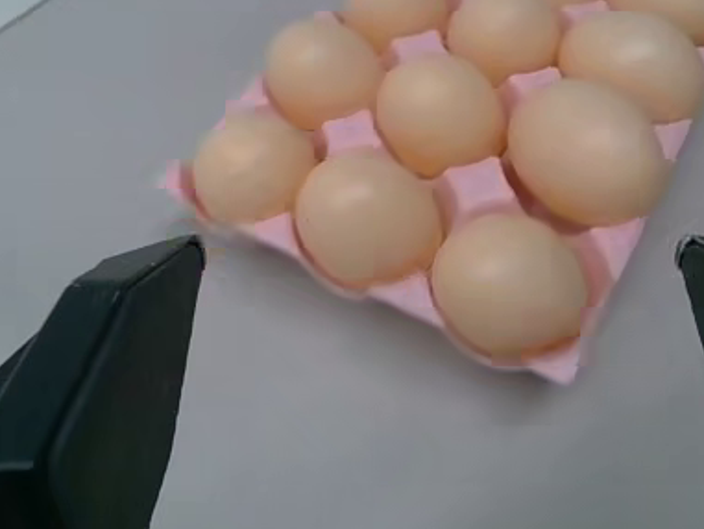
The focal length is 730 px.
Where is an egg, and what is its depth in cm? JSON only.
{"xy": [507, 278], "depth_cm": 18.3}
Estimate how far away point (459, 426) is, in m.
0.196
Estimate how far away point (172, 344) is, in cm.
8.8
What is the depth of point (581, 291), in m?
0.188
